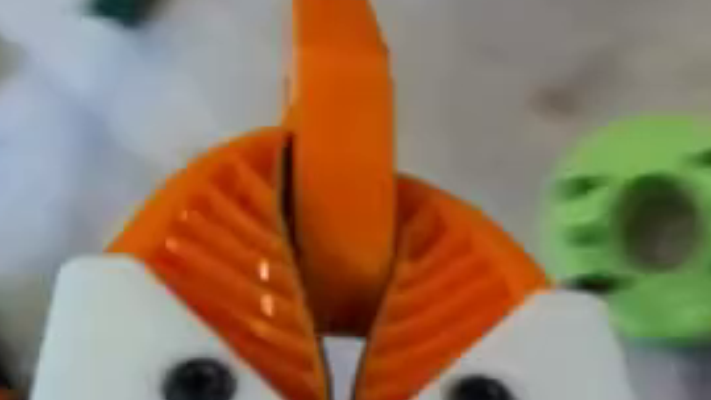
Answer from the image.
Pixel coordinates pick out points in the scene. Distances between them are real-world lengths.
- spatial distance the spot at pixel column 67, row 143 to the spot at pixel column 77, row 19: 0.090 metres
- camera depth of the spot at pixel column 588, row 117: 0.420 metres
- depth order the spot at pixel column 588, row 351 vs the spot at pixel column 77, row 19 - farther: The spot at pixel column 77, row 19
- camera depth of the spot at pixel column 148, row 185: 0.551 metres
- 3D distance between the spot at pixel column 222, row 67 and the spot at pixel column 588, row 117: 0.222 metres
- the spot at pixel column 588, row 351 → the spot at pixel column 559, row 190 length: 0.255 metres
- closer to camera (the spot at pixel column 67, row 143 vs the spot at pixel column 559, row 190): The spot at pixel column 559, row 190
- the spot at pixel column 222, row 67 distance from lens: 0.547 metres
